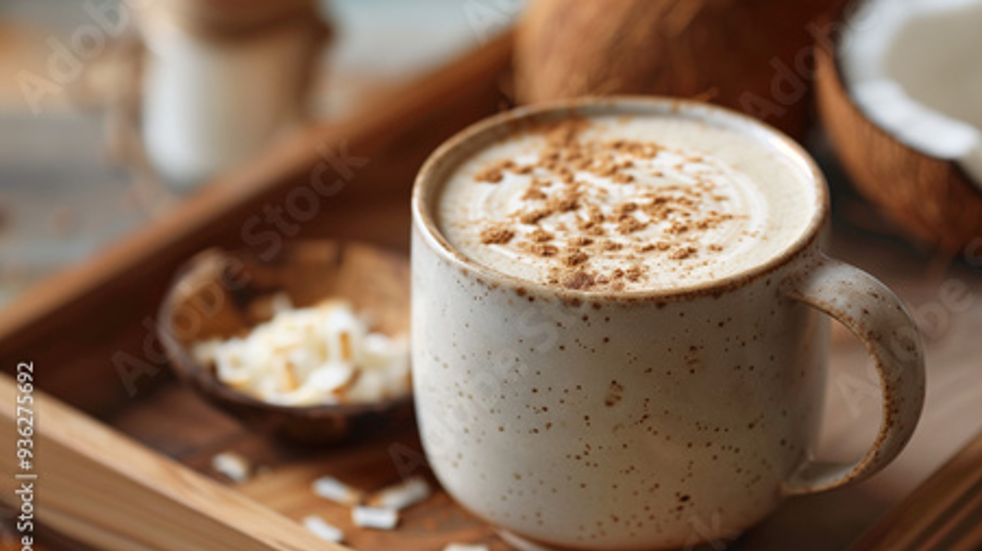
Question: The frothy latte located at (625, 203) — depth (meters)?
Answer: Roughly 0.497 m.

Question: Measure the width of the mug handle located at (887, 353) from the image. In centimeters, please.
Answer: Roughly 3.2 cm.

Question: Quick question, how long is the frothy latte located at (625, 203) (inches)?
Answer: Roughly 3.3 in.

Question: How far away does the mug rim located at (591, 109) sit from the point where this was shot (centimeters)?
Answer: Roughly 53.2 cm.

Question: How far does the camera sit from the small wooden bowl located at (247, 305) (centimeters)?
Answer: Roughly 59.2 cm.

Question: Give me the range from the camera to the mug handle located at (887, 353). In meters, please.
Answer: Roughly 0.466 m.

